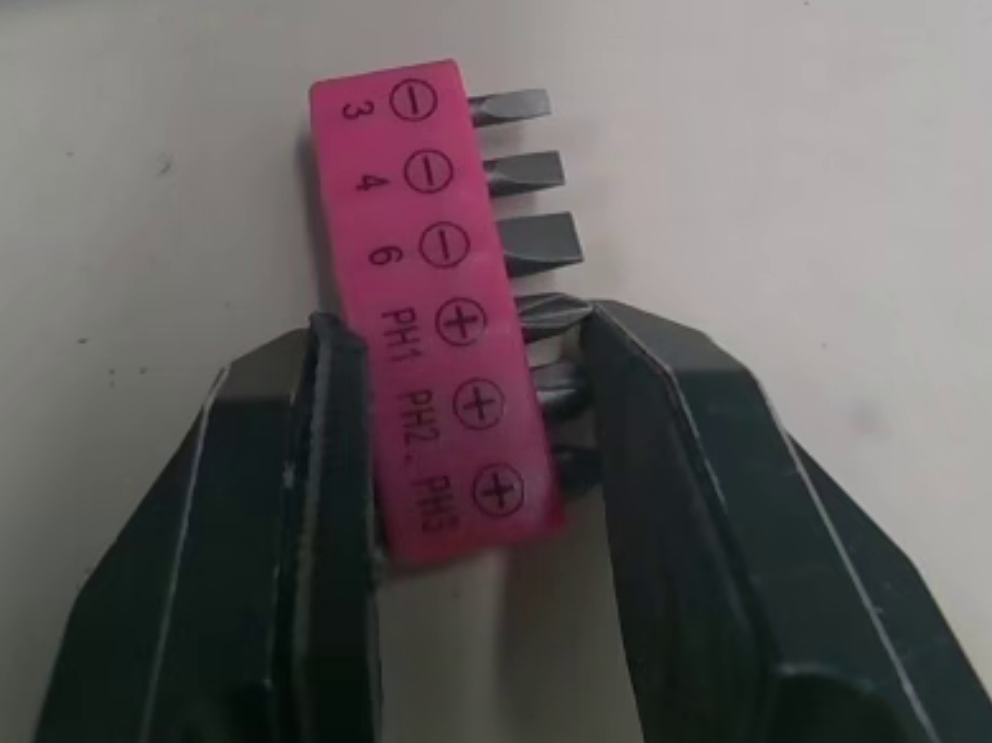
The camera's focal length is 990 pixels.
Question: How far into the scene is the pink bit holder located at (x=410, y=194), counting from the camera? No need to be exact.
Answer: 4 in

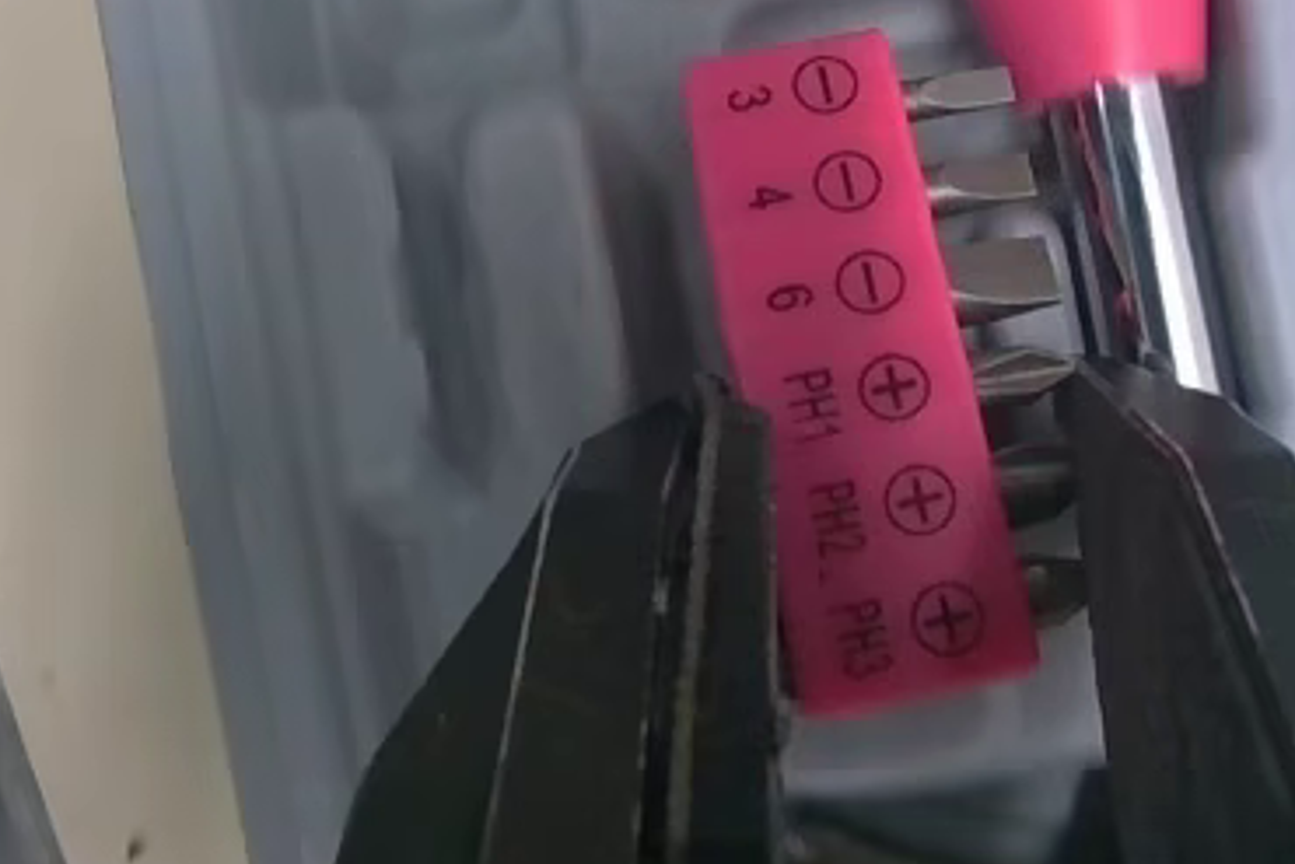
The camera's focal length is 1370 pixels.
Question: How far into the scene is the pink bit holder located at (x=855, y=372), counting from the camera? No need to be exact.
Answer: 4 in

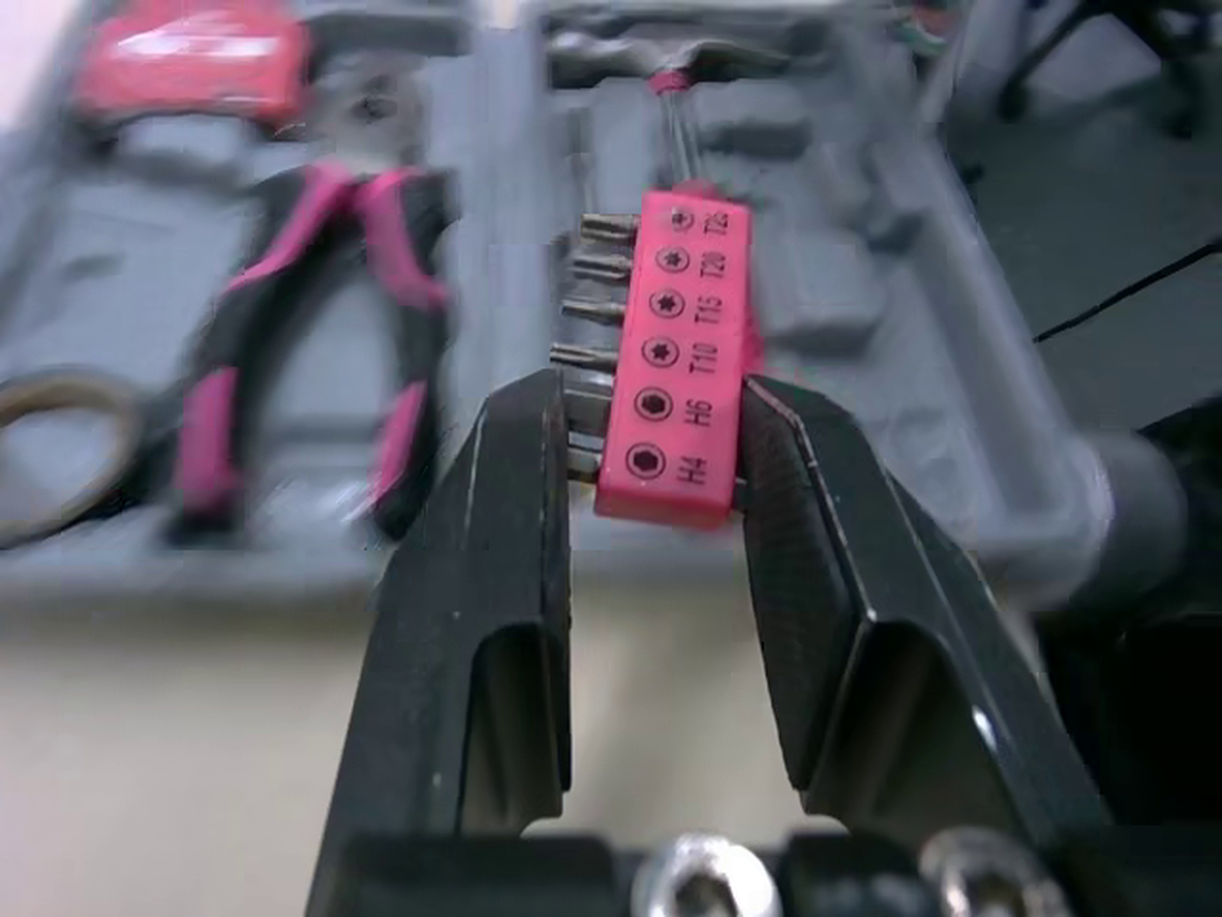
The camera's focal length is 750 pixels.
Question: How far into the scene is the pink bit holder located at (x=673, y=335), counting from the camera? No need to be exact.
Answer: 4 in

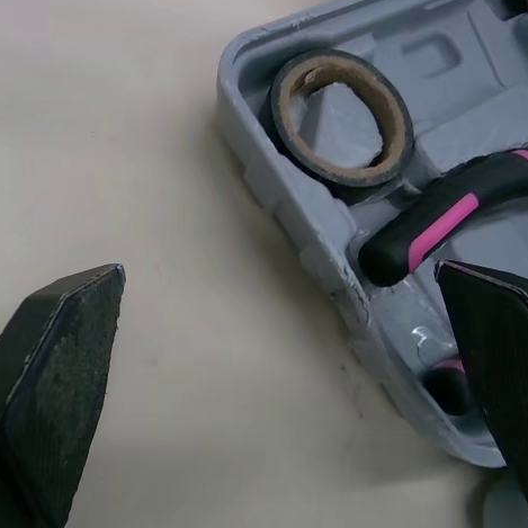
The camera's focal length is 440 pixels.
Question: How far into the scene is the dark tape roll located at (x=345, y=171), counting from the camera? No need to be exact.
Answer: 5 in

